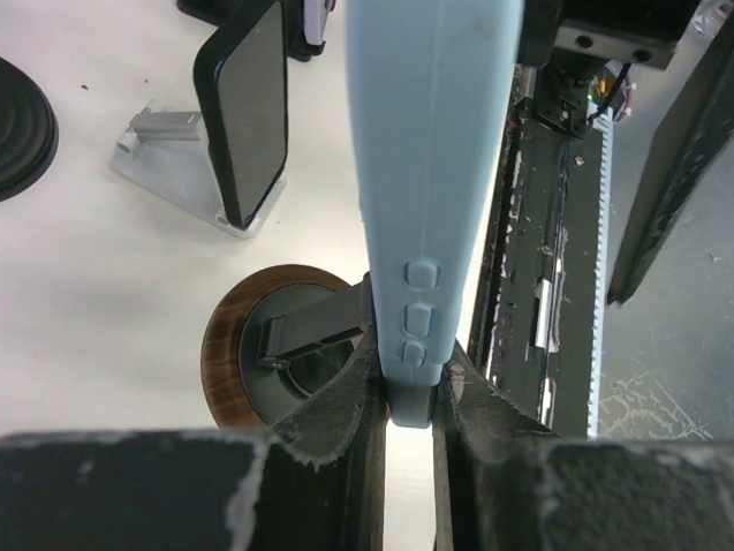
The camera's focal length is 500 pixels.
<question>For this image, is point <576, 179> less than 80 cm away from the camera?</question>
<answer>Yes.</answer>
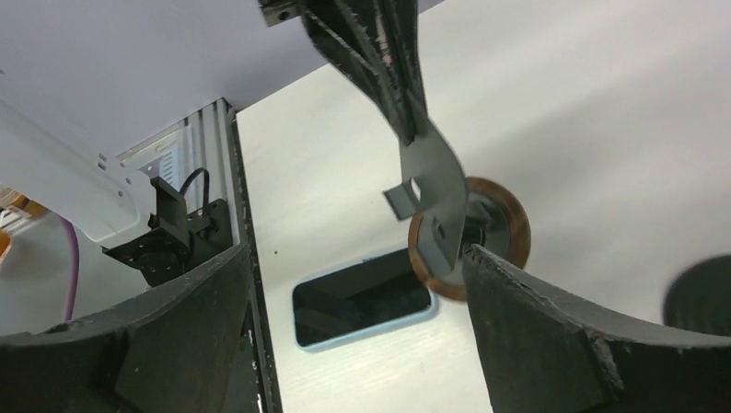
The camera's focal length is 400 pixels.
<question>For this image, is point <366, 186> less than 30 cm away from the camera?</question>
<answer>No.</answer>
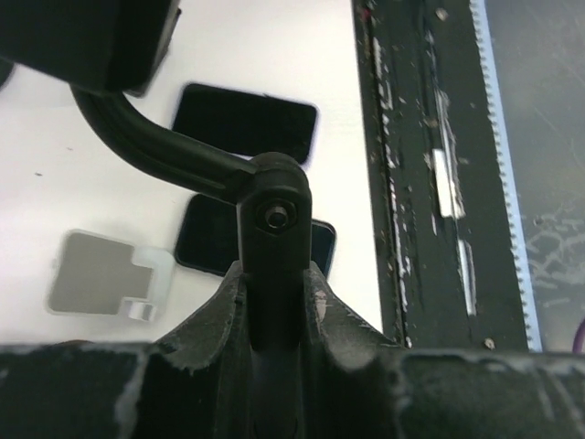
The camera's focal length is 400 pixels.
<question>For this image, is point <218, 273> less than 70 cm away from the camera?</question>
<answer>Yes.</answer>
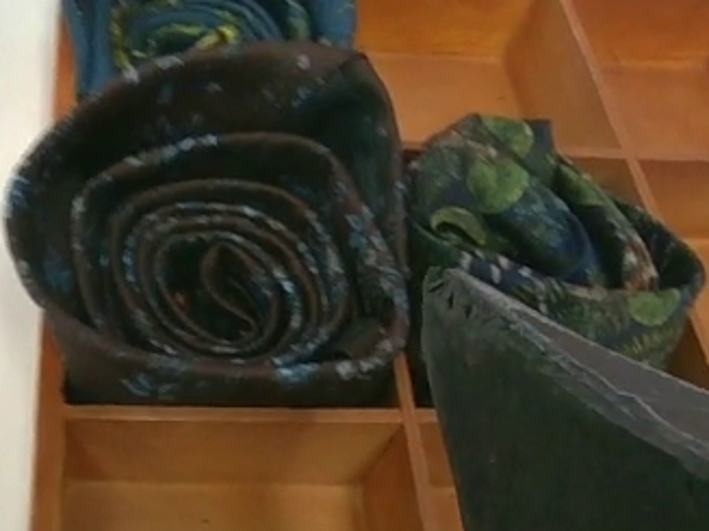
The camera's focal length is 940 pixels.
<question>For this image, is point <480, 137> less than 60 cm away from the camera?</question>
<answer>Yes.</answer>
